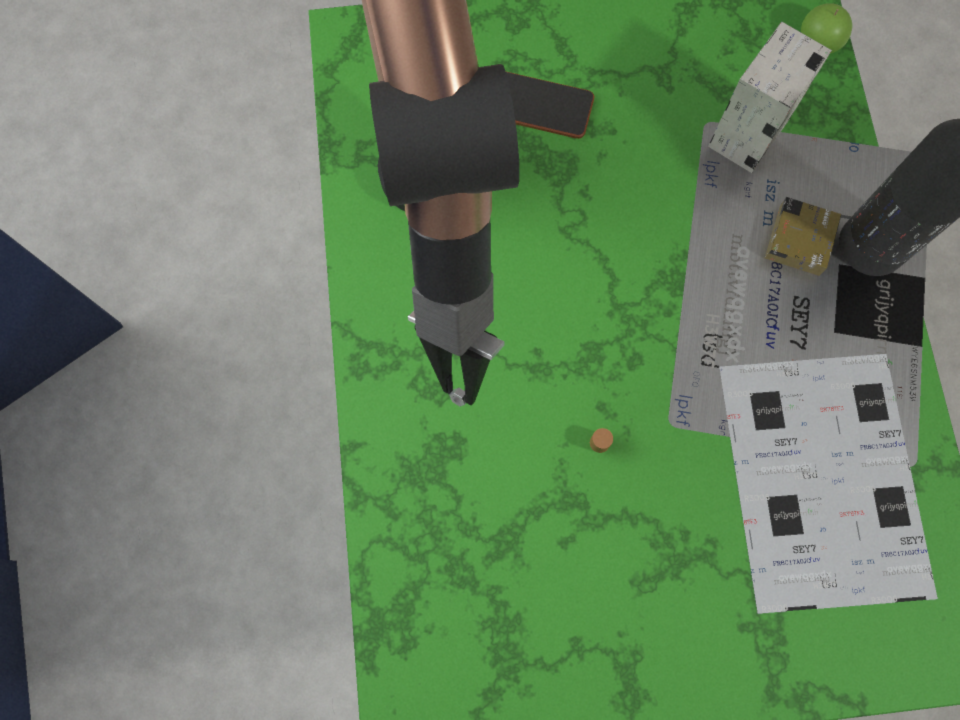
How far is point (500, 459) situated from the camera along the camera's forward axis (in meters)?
1.081

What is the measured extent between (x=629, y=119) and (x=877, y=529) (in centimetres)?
61.0

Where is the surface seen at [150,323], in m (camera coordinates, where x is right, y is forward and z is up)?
(-0.748, 2.019, 0.083)

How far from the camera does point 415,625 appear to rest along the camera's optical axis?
102.9 cm

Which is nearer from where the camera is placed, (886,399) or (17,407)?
(886,399)

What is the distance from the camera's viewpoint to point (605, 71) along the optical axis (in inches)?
48.21

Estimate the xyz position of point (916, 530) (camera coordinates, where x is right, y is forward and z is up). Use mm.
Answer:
(517, 1053, -202)

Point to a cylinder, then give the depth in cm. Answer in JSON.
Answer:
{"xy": [601, 440], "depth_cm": 105.5}

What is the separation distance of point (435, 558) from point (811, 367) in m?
0.520

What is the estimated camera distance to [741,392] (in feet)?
3.608

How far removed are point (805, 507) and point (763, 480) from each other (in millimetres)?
57

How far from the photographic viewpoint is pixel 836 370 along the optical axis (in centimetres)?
110.6

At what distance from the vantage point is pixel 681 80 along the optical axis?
122.0 centimetres

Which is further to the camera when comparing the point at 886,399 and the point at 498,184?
the point at 886,399

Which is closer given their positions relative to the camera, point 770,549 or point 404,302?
point 770,549

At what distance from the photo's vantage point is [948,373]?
77.59 inches

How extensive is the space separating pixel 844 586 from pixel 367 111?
853 millimetres

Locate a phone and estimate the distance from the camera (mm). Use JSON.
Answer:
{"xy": [550, 105], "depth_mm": 1202}

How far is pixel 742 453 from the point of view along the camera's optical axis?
3.541 feet
